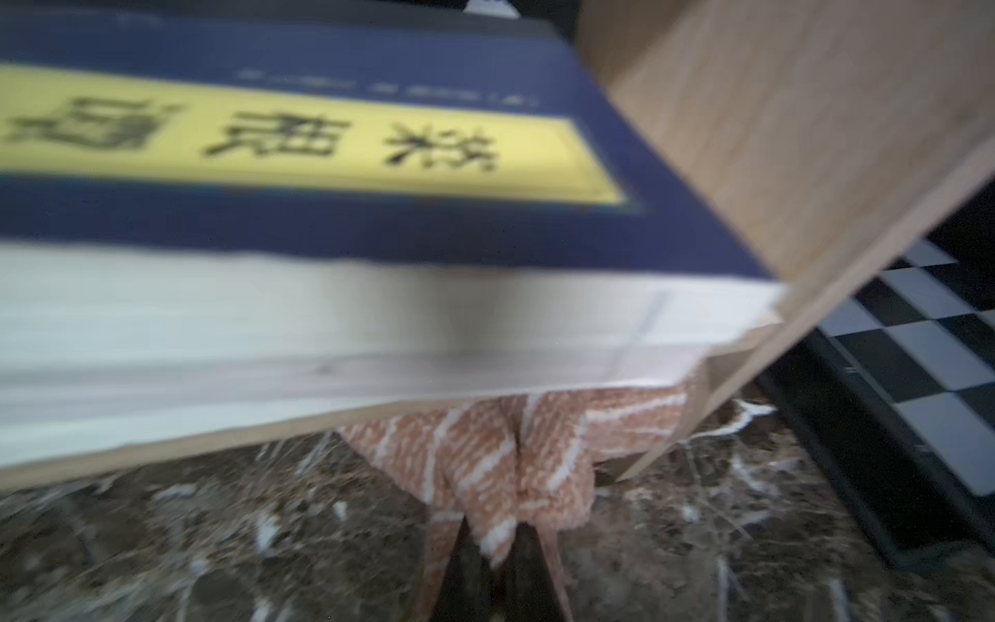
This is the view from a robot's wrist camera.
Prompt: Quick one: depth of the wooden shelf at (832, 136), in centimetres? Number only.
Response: 6.6

